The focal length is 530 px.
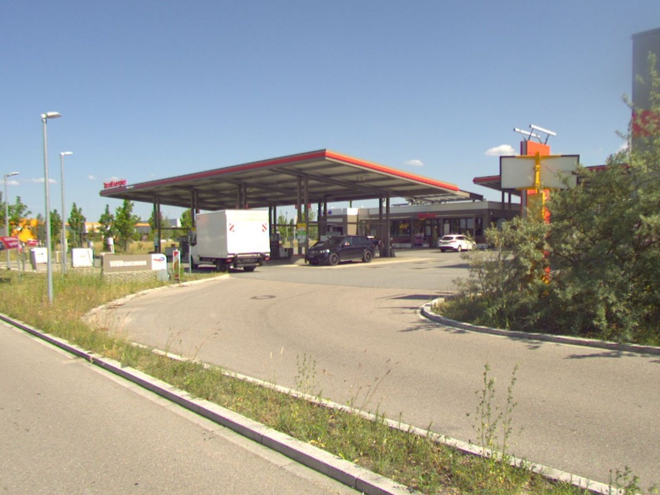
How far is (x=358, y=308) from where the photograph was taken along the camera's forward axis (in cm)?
1321

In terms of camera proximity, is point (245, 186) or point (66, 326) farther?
point (245, 186)

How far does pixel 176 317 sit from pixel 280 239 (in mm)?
28776

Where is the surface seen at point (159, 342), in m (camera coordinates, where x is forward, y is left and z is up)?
(9.78, 3.07, -1.68)

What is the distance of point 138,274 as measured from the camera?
20.7 meters

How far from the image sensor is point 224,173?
36042 millimetres

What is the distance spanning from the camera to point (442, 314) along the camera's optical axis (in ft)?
37.0

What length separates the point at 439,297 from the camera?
14420 mm

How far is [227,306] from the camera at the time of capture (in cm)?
1545

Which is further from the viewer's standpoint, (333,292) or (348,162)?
(348,162)

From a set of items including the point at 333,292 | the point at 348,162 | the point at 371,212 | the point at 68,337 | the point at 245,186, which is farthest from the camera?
the point at 371,212

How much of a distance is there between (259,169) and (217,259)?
778 cm

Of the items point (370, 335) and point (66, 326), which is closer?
point (370, 335)

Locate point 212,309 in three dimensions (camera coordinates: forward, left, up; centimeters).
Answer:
(1483, 322, -166)

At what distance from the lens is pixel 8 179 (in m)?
28.5

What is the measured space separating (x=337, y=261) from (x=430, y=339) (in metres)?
23.9

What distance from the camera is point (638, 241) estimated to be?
8831 mm

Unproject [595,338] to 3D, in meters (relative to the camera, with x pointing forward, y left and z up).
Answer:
(7.69, -3.91, -1.29)

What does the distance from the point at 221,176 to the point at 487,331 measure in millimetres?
30299

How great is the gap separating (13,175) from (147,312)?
1853 cm

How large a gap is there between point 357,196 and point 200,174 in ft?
39.5

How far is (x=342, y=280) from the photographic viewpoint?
864 inches

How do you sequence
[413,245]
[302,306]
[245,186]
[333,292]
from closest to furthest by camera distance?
[302,306], [333,292], [245,186], [413,245]
